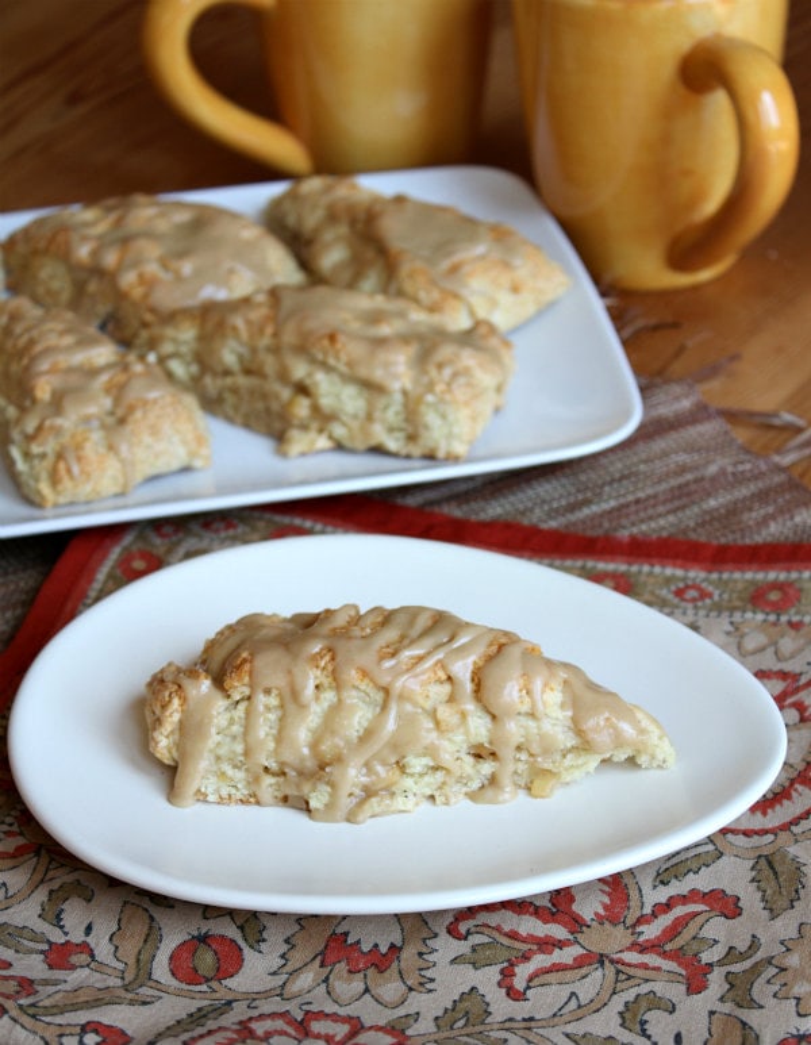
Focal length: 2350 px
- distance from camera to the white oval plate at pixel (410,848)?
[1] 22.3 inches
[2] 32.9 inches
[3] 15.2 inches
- 1
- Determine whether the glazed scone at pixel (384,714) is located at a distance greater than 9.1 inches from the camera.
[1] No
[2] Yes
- 2
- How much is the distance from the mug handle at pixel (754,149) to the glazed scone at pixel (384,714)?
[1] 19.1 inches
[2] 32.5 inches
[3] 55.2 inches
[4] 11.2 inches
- 4
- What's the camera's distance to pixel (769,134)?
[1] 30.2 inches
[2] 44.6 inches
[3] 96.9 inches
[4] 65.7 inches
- 1
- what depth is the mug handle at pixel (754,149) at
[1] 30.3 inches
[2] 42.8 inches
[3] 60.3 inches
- 1
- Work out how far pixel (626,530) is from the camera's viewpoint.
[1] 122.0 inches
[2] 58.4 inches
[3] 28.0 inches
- 3
